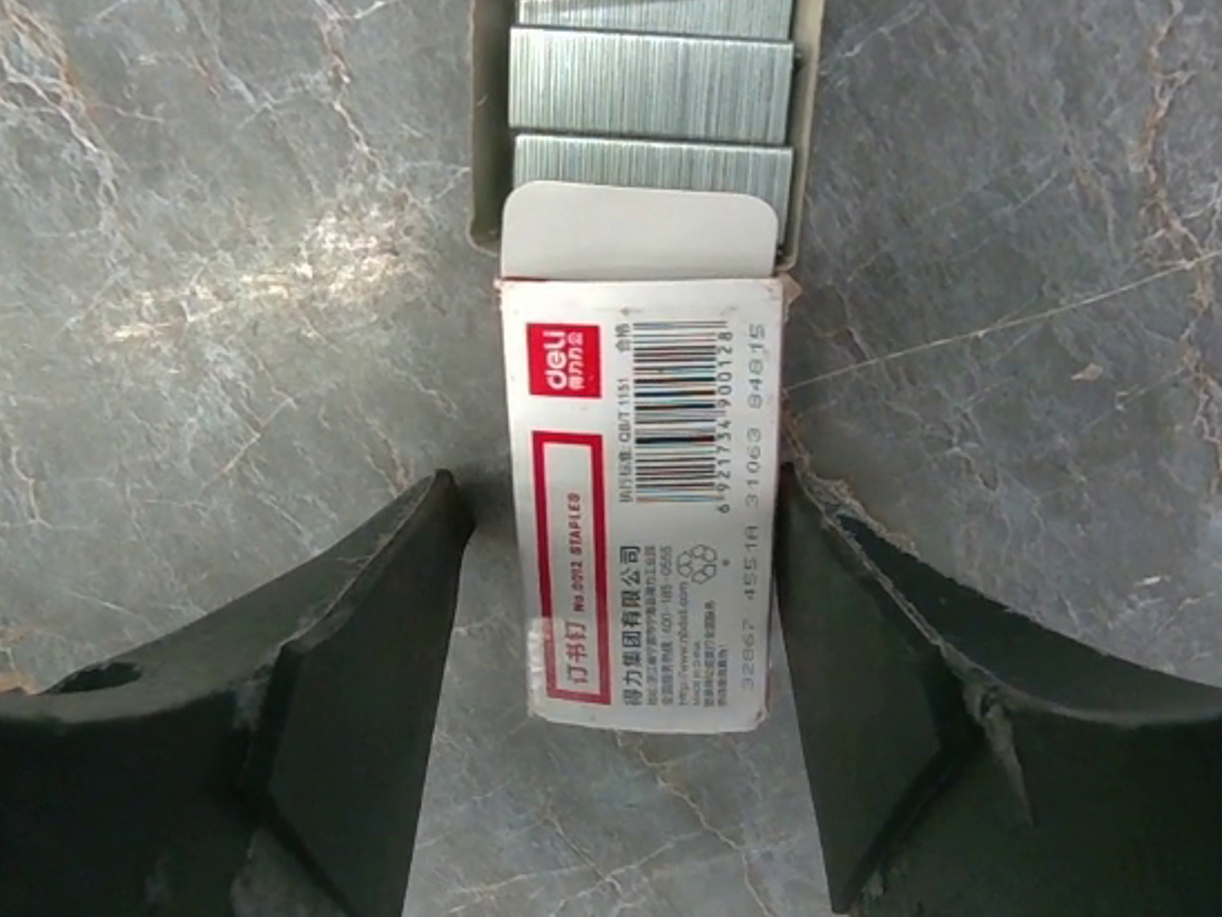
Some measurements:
the box at column 638, row 286 range from camera	5 inches.
